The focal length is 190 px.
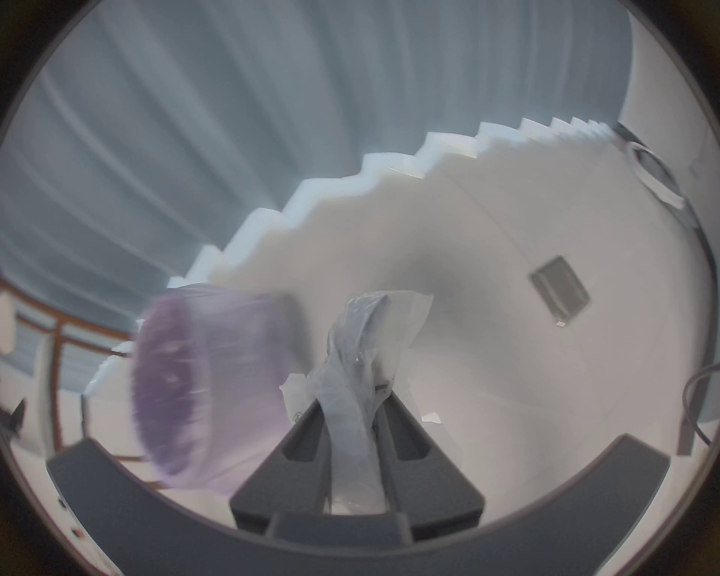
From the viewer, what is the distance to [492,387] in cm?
25.4

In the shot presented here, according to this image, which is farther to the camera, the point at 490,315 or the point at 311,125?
the point at 311,125

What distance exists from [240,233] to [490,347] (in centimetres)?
67.9

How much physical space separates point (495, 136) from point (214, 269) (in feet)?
3.354

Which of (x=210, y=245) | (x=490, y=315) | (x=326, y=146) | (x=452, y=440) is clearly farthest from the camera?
(x=210, y=245)

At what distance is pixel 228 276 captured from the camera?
496 millimetres

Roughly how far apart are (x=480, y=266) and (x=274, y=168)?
50.8 cm

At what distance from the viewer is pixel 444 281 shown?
13.42 inches

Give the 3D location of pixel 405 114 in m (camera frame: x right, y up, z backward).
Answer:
(0.110, 0.412, -0.356)

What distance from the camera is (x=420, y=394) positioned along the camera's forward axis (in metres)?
0.282

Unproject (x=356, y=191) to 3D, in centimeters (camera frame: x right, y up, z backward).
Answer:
(-0.7, 26.3, -48.8)

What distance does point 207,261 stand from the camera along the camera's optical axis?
1.814 feet

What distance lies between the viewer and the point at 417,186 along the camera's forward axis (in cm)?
44.5

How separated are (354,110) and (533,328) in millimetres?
580

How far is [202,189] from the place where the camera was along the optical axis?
1.193 ft

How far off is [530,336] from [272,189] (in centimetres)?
62.6

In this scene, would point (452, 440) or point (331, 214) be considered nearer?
point (452, 440)

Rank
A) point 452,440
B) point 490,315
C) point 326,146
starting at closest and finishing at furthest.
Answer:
point 452,440 → point 490,315 → point 326,146

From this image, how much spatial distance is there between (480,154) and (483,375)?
0.581 meters

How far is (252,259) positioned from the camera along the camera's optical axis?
493mm

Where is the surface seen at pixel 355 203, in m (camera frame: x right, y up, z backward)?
(-0.010, 0.218, -0.470)

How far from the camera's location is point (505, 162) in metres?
0.409

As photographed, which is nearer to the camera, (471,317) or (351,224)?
(471,317)
